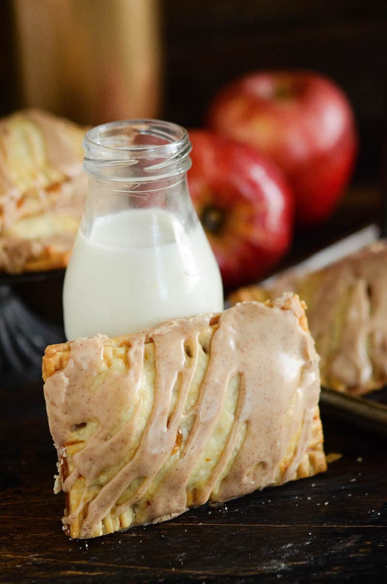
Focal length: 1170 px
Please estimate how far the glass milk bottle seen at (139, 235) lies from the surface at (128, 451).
approx. 8.8 cm

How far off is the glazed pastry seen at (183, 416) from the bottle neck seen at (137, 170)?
approx. 10.1 cm

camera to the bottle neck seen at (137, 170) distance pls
approx. 47.8 cm

